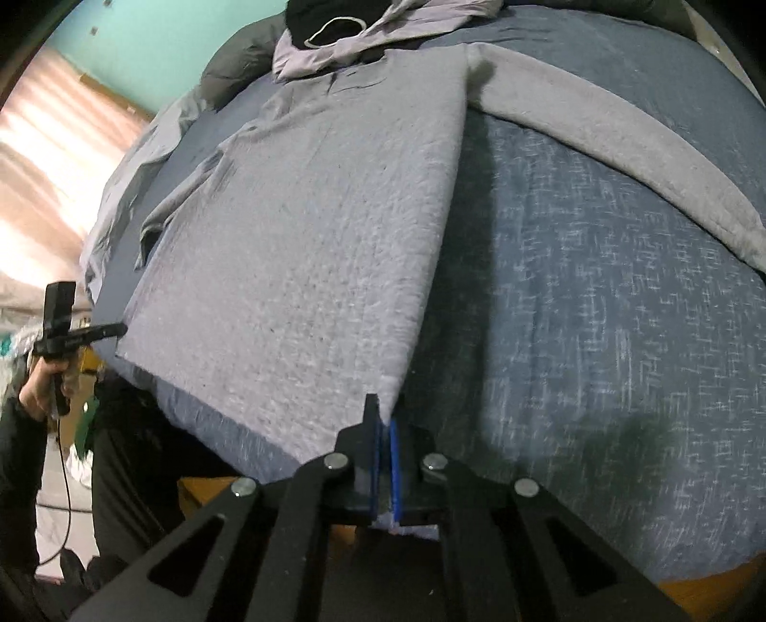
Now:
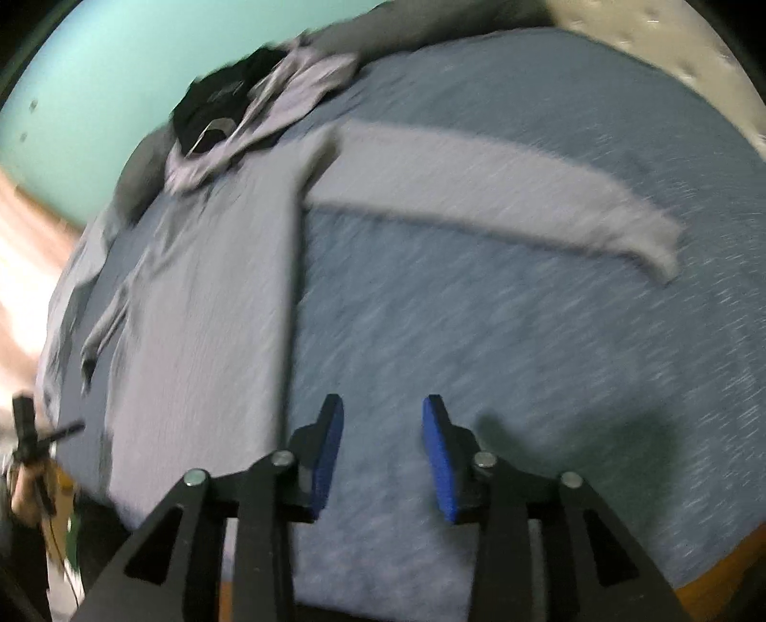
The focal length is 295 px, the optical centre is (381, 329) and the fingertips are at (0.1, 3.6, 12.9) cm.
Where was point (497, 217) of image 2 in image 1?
[677, 194]
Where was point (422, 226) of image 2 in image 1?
[613, 172]
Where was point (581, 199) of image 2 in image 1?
[733, 211]
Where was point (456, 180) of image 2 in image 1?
[639, 145]
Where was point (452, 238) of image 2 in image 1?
[643, 192]
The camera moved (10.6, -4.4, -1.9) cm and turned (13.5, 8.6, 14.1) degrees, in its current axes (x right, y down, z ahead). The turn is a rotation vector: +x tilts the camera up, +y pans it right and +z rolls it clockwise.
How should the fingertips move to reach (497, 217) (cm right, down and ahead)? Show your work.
In image 1: (677, 194)
Lens distortion: too large to triangulate
Estimated depth ≈ 22.1 cm
Right of the camera ≈ 9.7 cm
Down from the camera ≈ -9.3 cm
From the fingertips = (right, down, depth) - fingertips = (9.7, -9.3, 22.1) - (0.1, 3.6, 12.9) = (9.6, -12.9, 9.2) cm
Is that point where the fingertips would close? no
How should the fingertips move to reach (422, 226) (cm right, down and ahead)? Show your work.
In image 1: (613, 172)
Lens distortion: too large to triangulate
Estimated depth ≈ 25.4 cm
Right of the camera ≈ 3.7 cm
Down from the camera ≈ -9.3 cm
From the fingertips = (right, down, depth) - fingertips = (3.7, -9.3, 25.4) - (0.1, 3.6, 12.9) = (3.6, -12.9, 12.5) cm
Is that point where the fingertips would close? no
